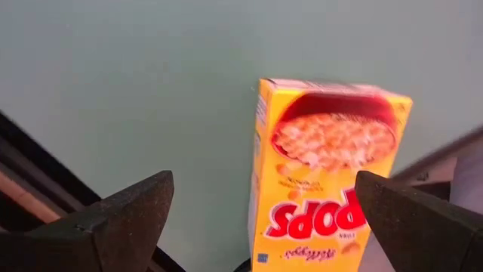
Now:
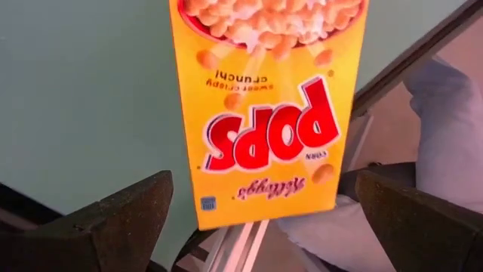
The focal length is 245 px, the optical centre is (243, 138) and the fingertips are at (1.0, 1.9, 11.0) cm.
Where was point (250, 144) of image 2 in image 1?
[300, 223]
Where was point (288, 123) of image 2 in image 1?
[329, 212]
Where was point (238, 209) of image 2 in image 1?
[282, 265]
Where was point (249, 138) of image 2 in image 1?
[300, 218]
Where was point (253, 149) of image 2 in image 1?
[301, 226]
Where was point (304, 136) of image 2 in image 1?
[340, 222]
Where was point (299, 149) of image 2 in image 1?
[334, 230]
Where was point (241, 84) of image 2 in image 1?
[301, 185]
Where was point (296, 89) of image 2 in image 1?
[339, 192]
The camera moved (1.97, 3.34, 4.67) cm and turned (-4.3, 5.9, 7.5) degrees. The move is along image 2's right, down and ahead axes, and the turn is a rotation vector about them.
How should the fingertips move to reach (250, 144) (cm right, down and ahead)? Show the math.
In image 1: (300, 223)
Lens distortion: small
With the camera's turn undone = (300, 223) rotated by (4.3, -5.9, -7.5) degrees = (282, 195)
Shift in y = 195 − 144 = 51 px
Pixels from centre = 195 − 138 = 57 px
Depth = (focal length × move down − pixels from centre × move ahead) / shift = (245 × 3.34 − 57 × 4.67) / 51 = (818.3 − 266.19) / 51 = 552.11 / 51 = 10.8 cm
Right of the camera = (x − centre x) × depth / focal length = (250 − 243) × 10.8 / 245 = 0.3 cm
Down from the camera = (y − centre y) × depth / focal length = (144 − 138) × 10.8 / 245 = 0.3 cm
From the fingertips = (right, down, depth) − fingertips = (0.3, 0.3, 10.8) − (1.0, 1.9, 11.0) = (-0.7, -1.6, -0.2) cm
Would the fingertips close on that exact spot? maybe
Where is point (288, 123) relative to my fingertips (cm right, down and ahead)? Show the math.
In image 1: (329, 212)
Lens distortion: small
With the camera's turn undone = (329, 212) rotated by (4.3, -5.9, -7.5) degrees = (308, 181)
Shift in y = 181 − 123 = 58 px
Pixels from centre = 181 − 138 = 43 px
Depth = (focal length × move down − pixels from centre × move ahead) / shift = (245 × 3.34 − 43 × 4.67) / 58 = (818.3 − 200.81) / 58 = 617.49 / 58 = 10.6 cm
Right of the camera = (x − centre x) × depth / focal length = (288 − 243) × 10.6 / 245 = 1.9 cm
Down from the camera = (y − centre y) × depth / focal length = (123 − 138) × 10.6 / 245 = -0.6 cm
From the fingertips = (right, down, depth) − fingertips = (1.9, -0.6, 10.6) − (1.0, 1.9, 11.0) = (0.9, -2.5, -0.4) cm
Would the fingertips close on that exact spot? no
